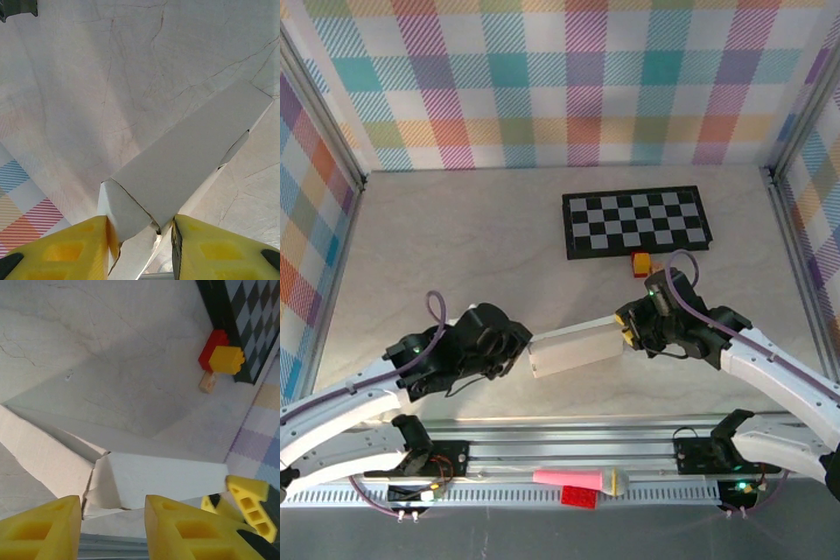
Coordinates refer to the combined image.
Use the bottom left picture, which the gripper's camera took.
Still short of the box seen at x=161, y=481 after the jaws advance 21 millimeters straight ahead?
yep
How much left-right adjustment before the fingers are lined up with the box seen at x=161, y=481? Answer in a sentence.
Compared with the fingertips, the box seen at x=161, y=481 sits off to the side by 29 millimeters right.
